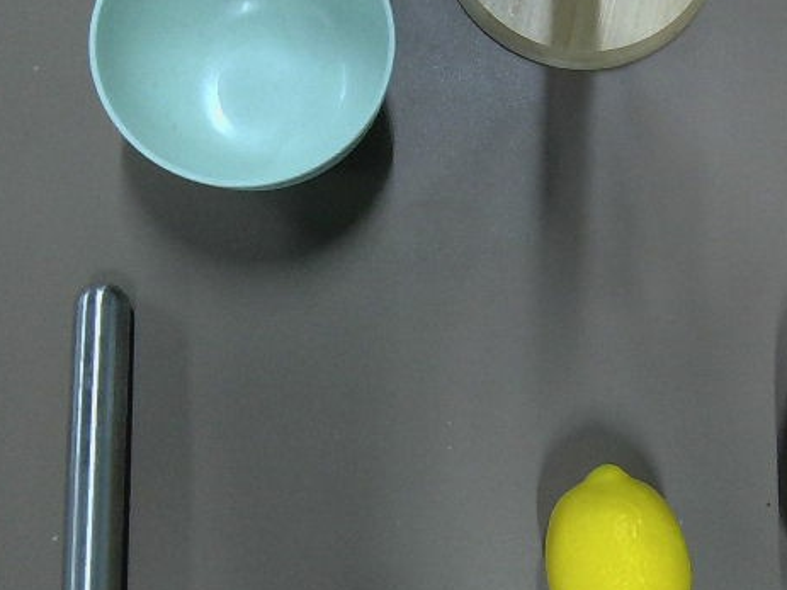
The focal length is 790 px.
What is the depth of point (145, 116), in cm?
36.2
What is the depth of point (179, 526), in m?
0.380
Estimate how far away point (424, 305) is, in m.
0.397
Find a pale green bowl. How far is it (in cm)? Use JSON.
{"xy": [243, 41], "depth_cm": 39.8}
